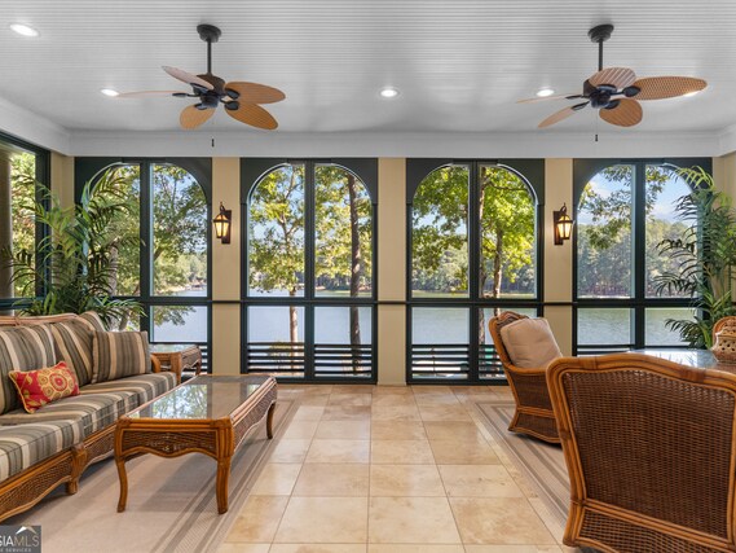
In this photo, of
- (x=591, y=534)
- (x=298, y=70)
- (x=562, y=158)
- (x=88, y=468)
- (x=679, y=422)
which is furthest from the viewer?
(x=562, y=158)

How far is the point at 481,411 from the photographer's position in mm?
4320

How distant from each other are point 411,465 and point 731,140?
5.17 metres

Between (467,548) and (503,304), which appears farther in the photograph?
(503,304)

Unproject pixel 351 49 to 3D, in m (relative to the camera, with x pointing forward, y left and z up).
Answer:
(3.28, 0.12, 1.70)

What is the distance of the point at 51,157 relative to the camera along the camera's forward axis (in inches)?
204

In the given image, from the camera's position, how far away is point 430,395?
4.91 m

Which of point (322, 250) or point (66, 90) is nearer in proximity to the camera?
point (66, 90)

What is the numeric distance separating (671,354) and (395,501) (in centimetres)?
227

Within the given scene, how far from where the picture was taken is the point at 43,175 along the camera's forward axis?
16.8 feet

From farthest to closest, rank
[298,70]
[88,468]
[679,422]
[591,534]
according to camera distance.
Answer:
[298,70] → [88,468] → [591,534] → [679,422]

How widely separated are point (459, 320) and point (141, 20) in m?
4.28

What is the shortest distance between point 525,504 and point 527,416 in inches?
43.4

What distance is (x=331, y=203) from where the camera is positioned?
5.48 m

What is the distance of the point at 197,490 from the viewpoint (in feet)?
8.95

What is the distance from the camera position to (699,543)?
1.66 meters

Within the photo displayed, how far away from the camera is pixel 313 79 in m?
3.80

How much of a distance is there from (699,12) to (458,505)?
340 cm

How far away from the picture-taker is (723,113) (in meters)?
4.50

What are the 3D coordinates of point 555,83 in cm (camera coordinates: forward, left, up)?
(384, -166, 170)

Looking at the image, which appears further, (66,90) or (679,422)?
(66,90)

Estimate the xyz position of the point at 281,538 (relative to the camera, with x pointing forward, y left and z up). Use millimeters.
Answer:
(2226, 439, -1327)

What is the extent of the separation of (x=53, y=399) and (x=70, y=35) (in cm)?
252
